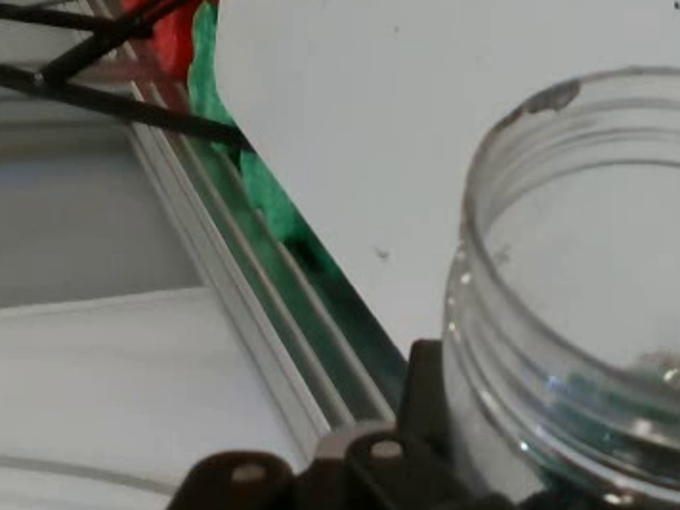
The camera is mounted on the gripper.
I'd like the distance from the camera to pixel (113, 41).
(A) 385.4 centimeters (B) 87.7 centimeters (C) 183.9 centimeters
B
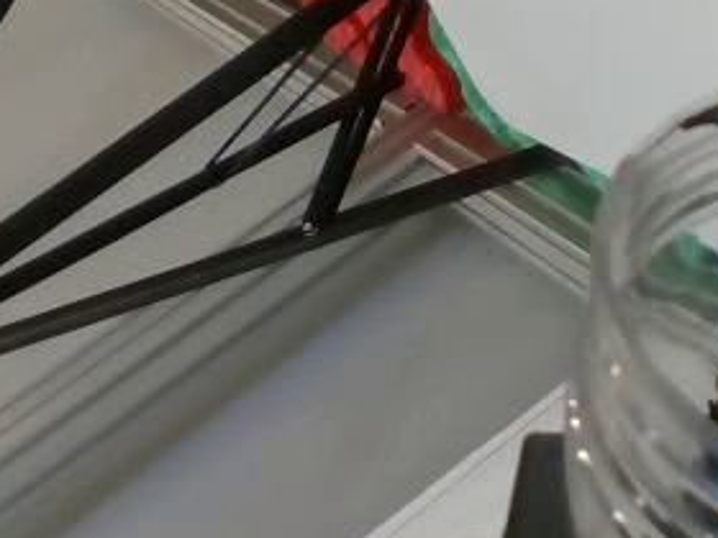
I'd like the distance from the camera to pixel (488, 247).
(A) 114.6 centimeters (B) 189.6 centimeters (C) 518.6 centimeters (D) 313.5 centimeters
A
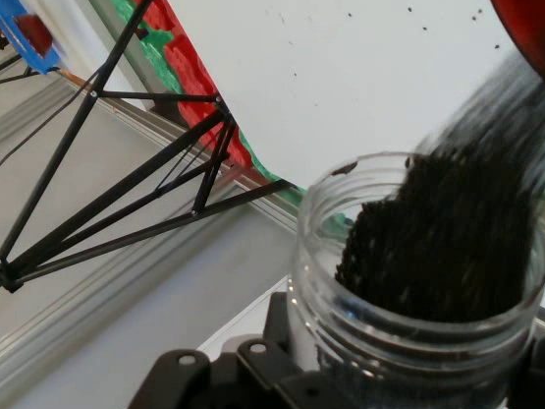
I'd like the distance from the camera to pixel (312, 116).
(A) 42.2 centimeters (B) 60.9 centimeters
B
